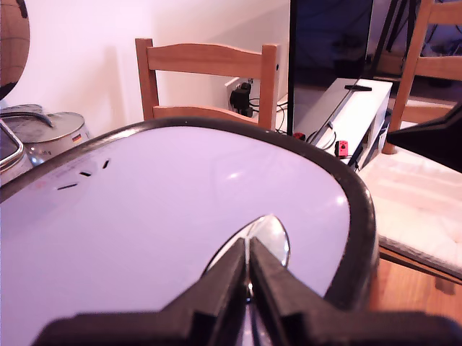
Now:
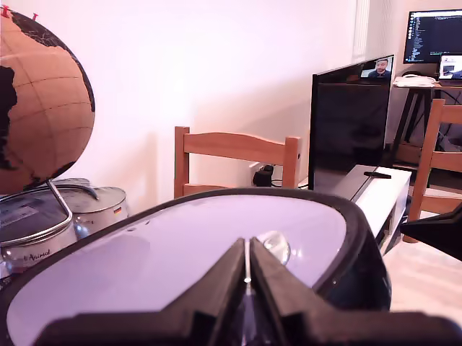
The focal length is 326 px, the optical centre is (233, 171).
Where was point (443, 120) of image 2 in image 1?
[431, 21]
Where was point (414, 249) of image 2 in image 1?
[392, 160]
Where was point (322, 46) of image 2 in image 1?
out of view
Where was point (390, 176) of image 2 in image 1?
[370, 89]
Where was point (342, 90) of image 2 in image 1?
out of view
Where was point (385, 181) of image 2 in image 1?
[365, 94]
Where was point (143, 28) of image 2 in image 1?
out of view
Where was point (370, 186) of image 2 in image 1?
[351, 100]
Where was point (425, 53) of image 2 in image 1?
out of view
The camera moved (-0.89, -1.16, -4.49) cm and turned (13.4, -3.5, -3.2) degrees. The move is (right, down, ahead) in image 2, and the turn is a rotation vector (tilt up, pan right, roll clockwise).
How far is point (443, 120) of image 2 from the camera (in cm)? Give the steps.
Match in image 1: (431, 21)
Lens distortion: small
With the camera's turn undone = (431, 21) rotated by (-13.4, 3.5, 3.2) degrees = (449, 113)
Parallax in y = 113 - 120 = -7 px, too small to triangulate
Estimated depth ≈ 89.4 cm
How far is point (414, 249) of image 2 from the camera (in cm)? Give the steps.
Match in image 1: (392, 160)
Lens distortion: small
With the camera's turn undone = (392, 160) rotated by (-13.4, 3.5, 3.2) degrees = (420, 248)
Parallax in x = 420 - 414 = 6 px, too small to triangulate
Estimated depth ≈ 95.1 cm
